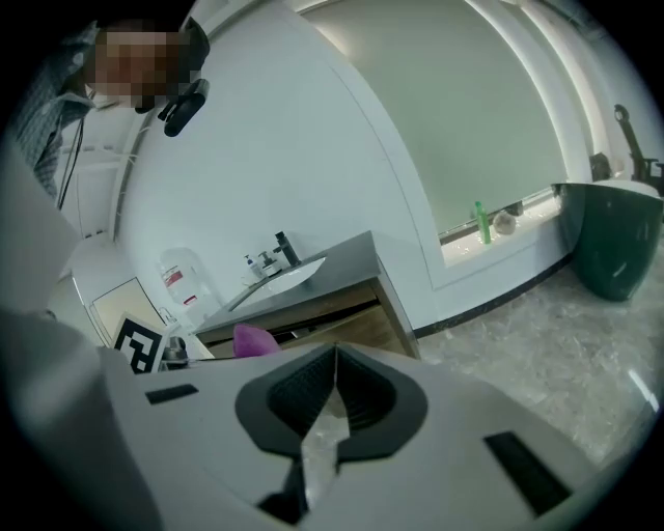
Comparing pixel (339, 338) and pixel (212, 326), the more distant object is pixel (212, 326).
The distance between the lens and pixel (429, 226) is 667 millimetres.
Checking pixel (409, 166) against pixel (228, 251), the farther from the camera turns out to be pixel (228, 251).
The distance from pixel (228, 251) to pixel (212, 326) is 606 millimetres.
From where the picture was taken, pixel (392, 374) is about 62 millimetres away.
